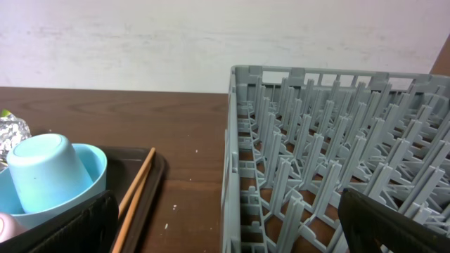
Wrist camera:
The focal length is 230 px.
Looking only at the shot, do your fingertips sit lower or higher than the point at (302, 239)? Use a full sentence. In the shot, the fingertips appear higher than the point at (302, 239).
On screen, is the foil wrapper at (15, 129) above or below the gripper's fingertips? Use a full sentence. The foil wrapper at (15, 129) appears above the gripper's fingertips in the photo.
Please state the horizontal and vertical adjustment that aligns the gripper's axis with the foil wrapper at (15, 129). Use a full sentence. In the gripper frame, pointing the fingers straight at the foil wrapper at (15, 129) calls for a shift of 32.8 centimetres left and 8.2 centimetres down.
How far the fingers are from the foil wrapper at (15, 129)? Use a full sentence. The straight-line distance between the gripper tips and the foil wrapper at (15, 129) is 41.8 centimetres.
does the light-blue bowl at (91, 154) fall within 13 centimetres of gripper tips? No
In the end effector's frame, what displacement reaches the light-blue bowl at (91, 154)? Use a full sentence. In the end effector's own frame, reaching the light-blue bowl at (91, 154) takes a move of 18.1 centimetres left, 9.4 centimetres down and 19.2 centimetres forward.
